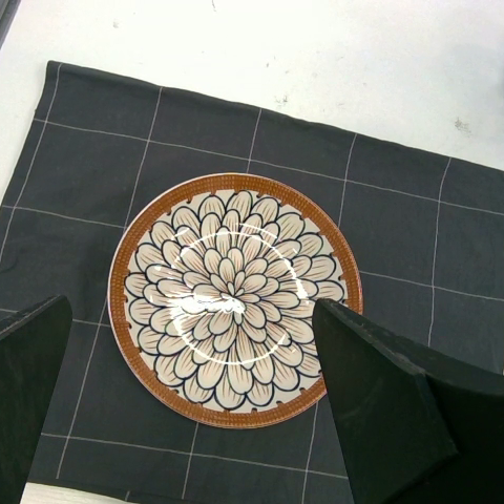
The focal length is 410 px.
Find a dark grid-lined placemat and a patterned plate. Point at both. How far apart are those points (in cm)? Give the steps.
Dark grid-lined placemat: at (422, 217), depth ≈ 39.5 cm
Patterned plate: at (222, 268), depth ≈ 35.7 cm
Difference across the image ≈ 20.2 cm
Depth difference = 39.5 - 35.7 = 3.8 cm
Total distance = √(difference across the image² + depth difference²) = √(20.2² + 3.8²) = 20.6 cm
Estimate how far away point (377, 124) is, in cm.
41.8
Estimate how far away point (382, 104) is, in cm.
42.5
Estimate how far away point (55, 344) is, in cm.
13.6
